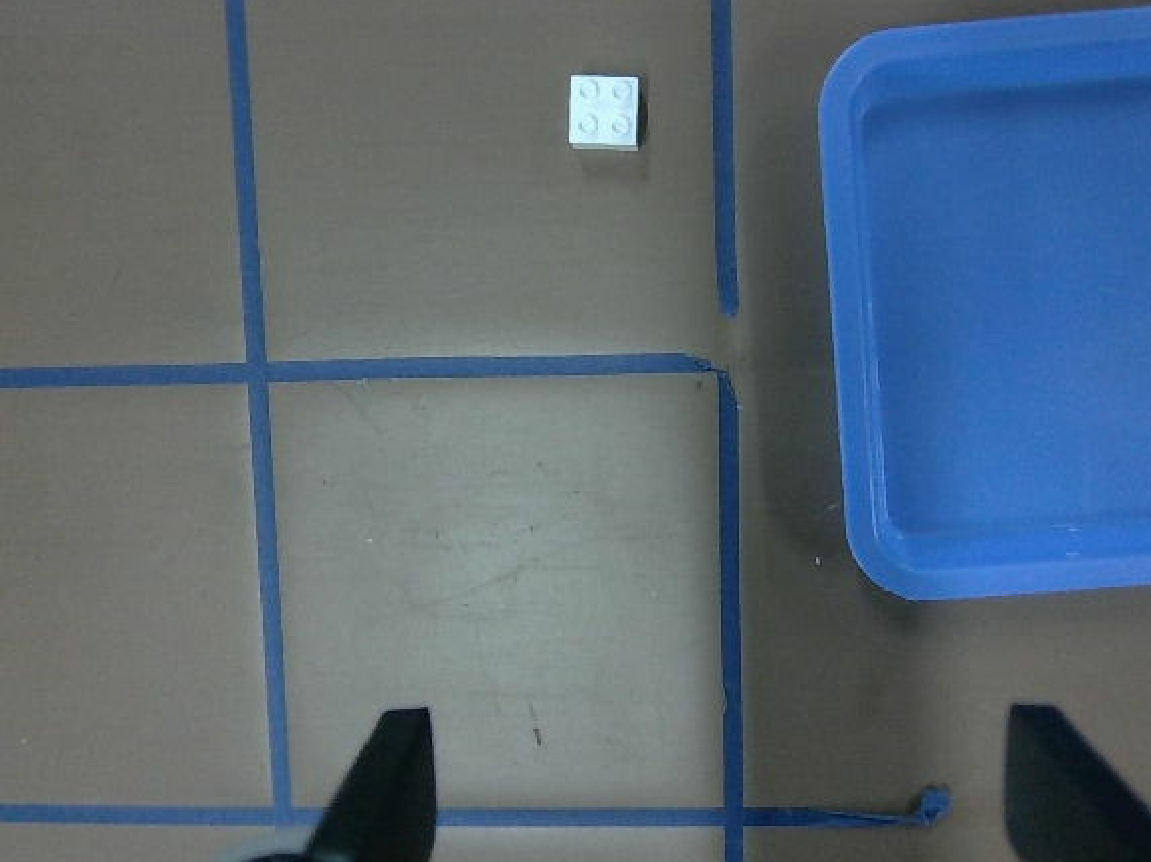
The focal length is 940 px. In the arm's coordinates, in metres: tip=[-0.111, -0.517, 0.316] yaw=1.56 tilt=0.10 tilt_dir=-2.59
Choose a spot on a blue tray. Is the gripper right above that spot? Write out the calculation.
Blue tray: at (1061, 190)
Spot straight below the gripper: (714, 474)
Gap right in the image ≈ 0.172 m
Gap up in the image ≈ 0.138 m
Image right, in the arm's axes = (cos(yaw), sin(yaw)) = (cos(1.56), sin(1.56)) = (0.011, 1.000)
Image up, in the arm's axes = (-sin(yaw), cos(yaw)) = (-1.000, 0.011)
Move = gap right · image right + gap up · image up = 0.172 · (0.011, 1.000) + 0.138 · (-1.000, 0.011) = (-0.136, 0.174) m
Target = tip + move = (-0.111, -0.517) + (-0.136, 0.174) = (-0.247, -0.343) m
Length of the move = √((-0.136)² + 0.174²) = 0.221 m
Lined up (within 0.02 m)? 0.221 ≥ 0.02, so no
